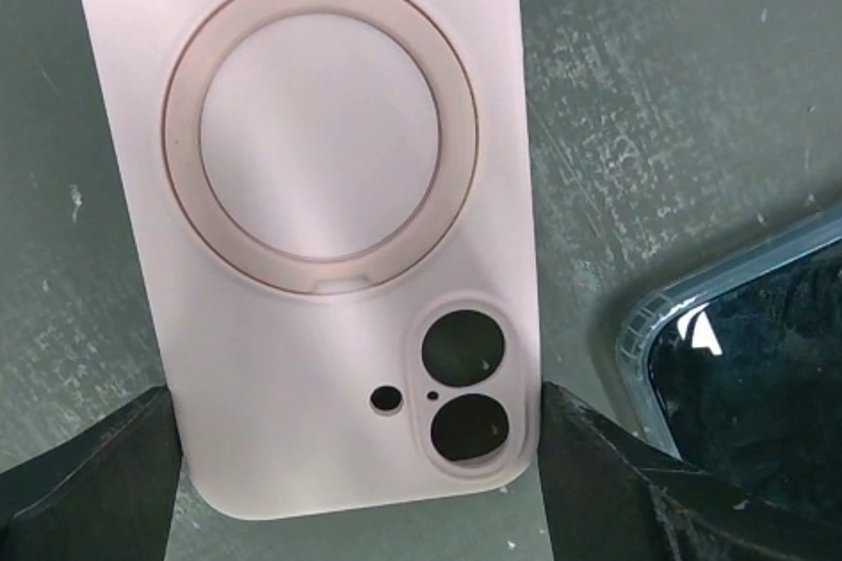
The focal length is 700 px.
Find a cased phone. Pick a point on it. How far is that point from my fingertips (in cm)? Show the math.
Where the fingertips would meet: pixel (359, 406), depth ≈ 14.9 cm
Cased phone: pixel (307, 48), depth ≈ 11.6 cm
Forward = object depth − fingertip depth = 11.6 − 14.9 = -3.3 cm
Right of the fingertips ≈ -0.9 cm
Down from the fingertips ≈ -6.4 cm
Straight-line distance = √(forward² + right² + down²) = √((-3.3)² + (-0.9)² + (-6.4)²) = 7.3 cm
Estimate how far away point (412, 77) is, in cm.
11.7
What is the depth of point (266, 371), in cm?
13.1
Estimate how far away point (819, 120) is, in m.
0.135
